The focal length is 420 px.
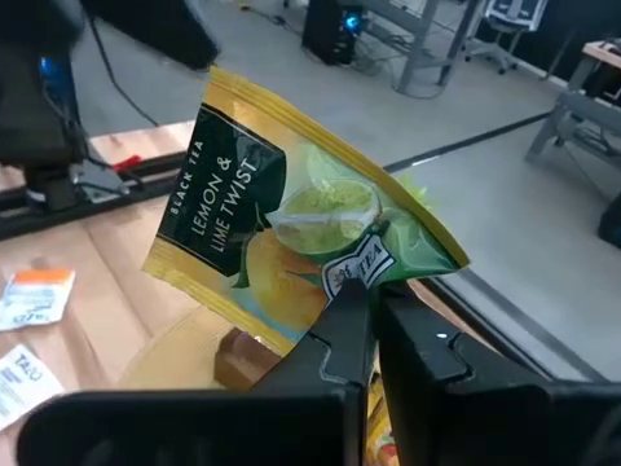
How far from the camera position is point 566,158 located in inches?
122.10

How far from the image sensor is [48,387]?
16.38 inches

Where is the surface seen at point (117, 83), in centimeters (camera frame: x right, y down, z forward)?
(-111.8, -86.9, 250.7)

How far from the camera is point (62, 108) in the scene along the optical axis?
1.619 feet

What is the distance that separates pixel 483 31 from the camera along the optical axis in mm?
4763

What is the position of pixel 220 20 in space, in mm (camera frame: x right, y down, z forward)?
(-805, -1924, 3832)

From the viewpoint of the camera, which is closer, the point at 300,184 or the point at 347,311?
the point at 347,311

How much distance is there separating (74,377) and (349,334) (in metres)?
0.446

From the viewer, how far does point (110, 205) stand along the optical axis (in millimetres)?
605

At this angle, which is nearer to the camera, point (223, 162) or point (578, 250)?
point (223, 162)

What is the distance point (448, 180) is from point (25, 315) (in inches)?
94.79

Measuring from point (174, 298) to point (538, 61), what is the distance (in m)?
5.198

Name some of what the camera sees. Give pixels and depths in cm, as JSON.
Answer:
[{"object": "green-and-yellow Lemon Lime Twist sachet", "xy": [283, 212], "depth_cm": 11.2}]

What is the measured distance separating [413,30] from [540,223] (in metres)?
1.761

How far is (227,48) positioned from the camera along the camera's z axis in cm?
337.8

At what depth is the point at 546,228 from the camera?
7.743 ft

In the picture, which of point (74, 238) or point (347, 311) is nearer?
point (347, 311)

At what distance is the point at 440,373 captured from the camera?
2.49 inches
